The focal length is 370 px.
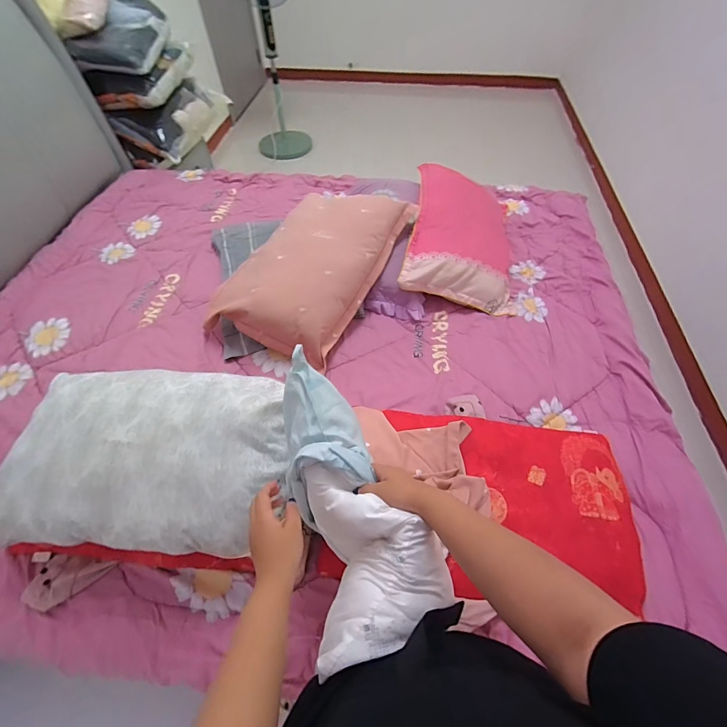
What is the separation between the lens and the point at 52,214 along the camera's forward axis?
140.2 centimetres

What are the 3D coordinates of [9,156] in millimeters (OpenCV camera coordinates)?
(-1178, -686, 1259)

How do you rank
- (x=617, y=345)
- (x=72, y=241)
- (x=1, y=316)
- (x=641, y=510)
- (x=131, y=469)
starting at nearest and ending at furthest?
(x=131, y=469) → (x=641, y=510) → (x=617, y=345) → (x=1, y=316) → (x=72, y=241)

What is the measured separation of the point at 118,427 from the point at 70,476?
0.11 metres

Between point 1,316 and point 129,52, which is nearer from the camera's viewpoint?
point 1,316

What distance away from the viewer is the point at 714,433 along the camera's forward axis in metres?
1.34

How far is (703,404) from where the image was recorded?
1.41m

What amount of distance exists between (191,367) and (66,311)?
52.9 centimetres

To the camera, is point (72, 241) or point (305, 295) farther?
point (72, 241)

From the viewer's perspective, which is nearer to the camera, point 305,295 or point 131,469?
point 131,469

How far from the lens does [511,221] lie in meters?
1.46

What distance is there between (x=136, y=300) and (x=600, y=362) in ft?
4.75

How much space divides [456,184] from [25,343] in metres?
1.47

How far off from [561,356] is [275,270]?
2.785 feet

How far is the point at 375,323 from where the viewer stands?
1.17 m

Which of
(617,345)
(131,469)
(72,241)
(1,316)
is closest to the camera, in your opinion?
(131,469)

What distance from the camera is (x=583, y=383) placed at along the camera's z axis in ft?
3.27

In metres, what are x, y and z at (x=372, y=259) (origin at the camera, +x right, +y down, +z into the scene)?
(0.028, -0.313, 1.126)

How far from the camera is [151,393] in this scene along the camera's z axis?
0.70m

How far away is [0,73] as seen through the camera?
4.099ft

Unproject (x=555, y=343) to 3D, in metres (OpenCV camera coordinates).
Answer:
(0.571, -0.059, 1.092)

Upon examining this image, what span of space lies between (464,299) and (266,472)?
80.1 centimetres

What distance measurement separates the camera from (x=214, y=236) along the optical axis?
4.440 ft
